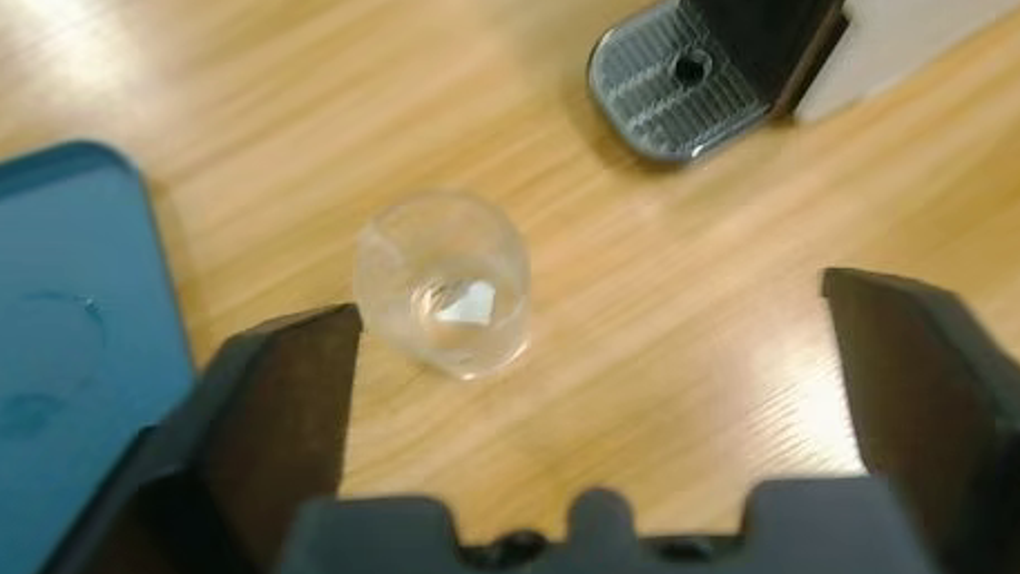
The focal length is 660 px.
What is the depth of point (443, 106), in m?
0.37
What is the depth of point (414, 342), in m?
0.34
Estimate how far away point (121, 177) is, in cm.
35.4
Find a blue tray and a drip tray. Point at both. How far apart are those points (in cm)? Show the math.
Blue tray: at (18, 336), depth ≈ 33.9 cm
Drip tray: at (664, 79), depth ≈ 35.0 cm
Gap in the image plane ≈ 36.0 cm
Depth gap = 35.0 − 33.9 = 1.1 cm
Distance = √(gap in the image plane² + depth gap²) = √(36.0² + 1.1²) = 36.0 cm
